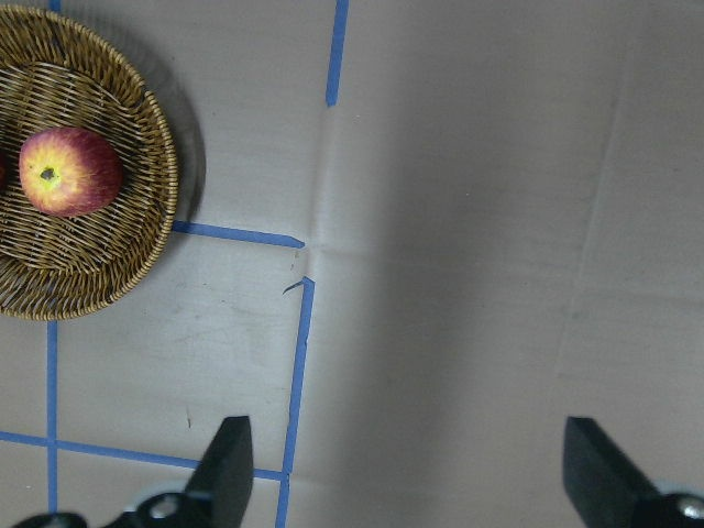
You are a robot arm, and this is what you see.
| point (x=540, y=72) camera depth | 16 inches |
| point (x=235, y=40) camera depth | 16 inches |
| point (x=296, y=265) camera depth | 18 inches |
